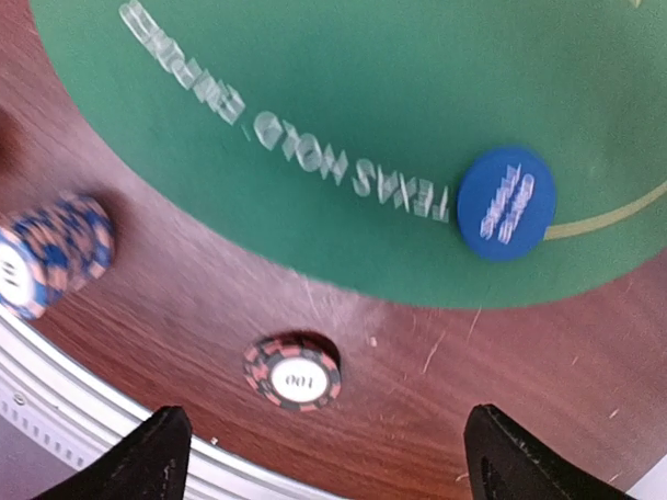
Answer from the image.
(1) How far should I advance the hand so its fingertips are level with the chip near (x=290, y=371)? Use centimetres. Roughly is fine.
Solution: Around 6 centimetres forward.
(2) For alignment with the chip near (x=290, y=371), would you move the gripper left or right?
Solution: Should be left.
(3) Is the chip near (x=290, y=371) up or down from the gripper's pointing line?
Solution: Go down.
